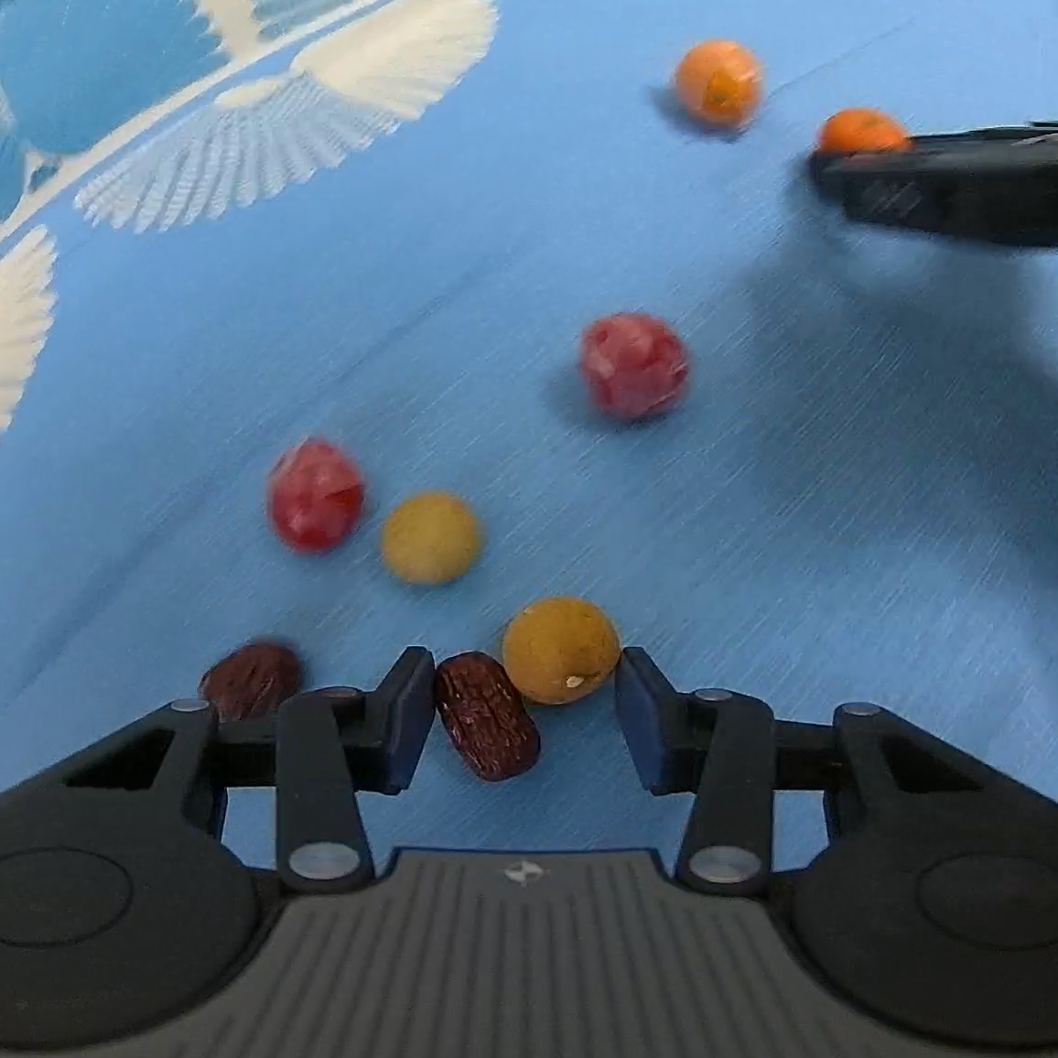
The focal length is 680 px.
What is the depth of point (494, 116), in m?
0.271
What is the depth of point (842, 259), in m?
0.208
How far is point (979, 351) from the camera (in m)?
0.185
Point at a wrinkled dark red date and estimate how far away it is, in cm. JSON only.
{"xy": [491, 727], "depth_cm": 14.4}
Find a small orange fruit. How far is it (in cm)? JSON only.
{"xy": [719, 78], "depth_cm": 22.8}
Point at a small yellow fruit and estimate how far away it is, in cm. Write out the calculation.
Position in the image: (561, 644)
Edges: (507, 672), (613, 625)
Span in the image = sqrt((613 - 507)^2 + (672 - 625)^2) = 116 px
Physical span ≈ 2.6 cm
Distance from the camera = focal length * physical span / span in the image = 680 * 2.6 / 116 = 15.2 cm
